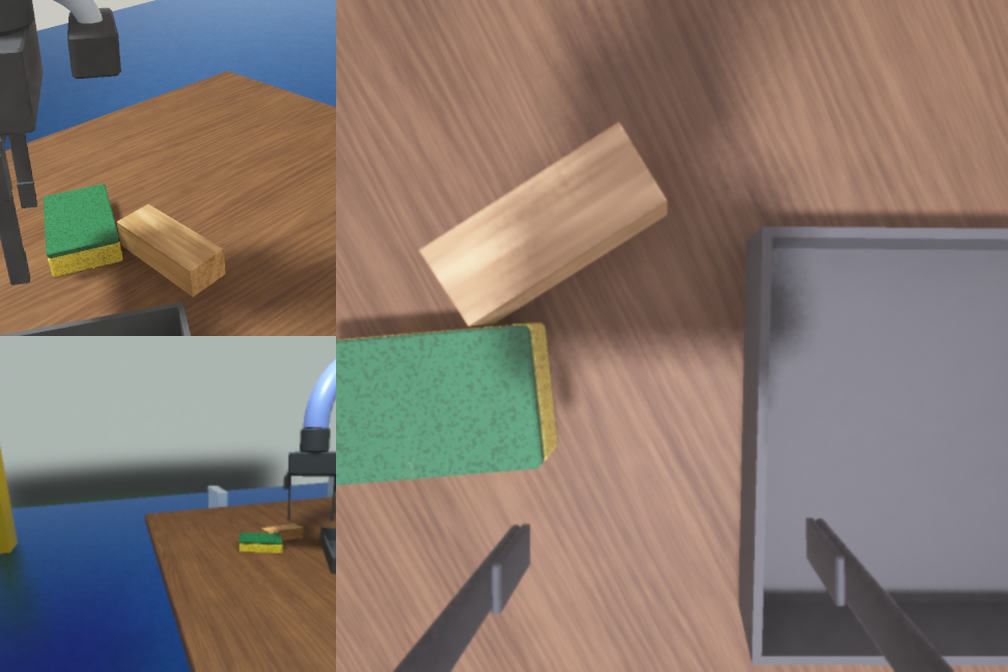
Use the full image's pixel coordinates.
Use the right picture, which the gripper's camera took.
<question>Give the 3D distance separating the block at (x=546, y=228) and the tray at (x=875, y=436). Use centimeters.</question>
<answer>17.8</answer>
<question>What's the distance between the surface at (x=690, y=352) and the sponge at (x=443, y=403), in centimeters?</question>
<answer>11.0</answer>
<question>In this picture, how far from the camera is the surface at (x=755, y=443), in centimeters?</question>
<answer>16.9</answer>
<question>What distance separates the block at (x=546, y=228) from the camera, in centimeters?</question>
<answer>16.5</answer>
